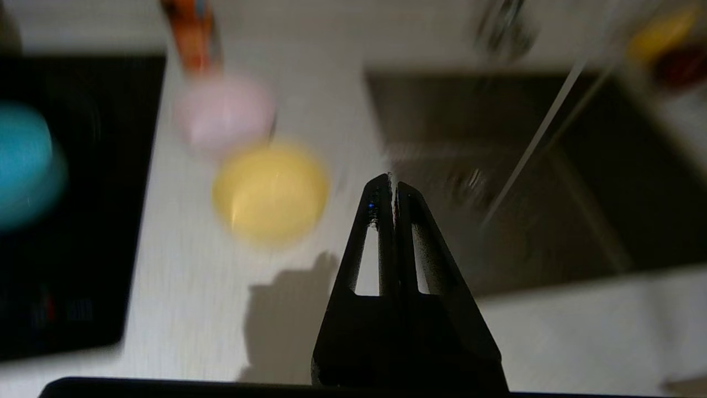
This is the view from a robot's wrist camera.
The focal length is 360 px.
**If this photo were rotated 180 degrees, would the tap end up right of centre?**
no

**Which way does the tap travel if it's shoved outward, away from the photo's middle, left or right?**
right

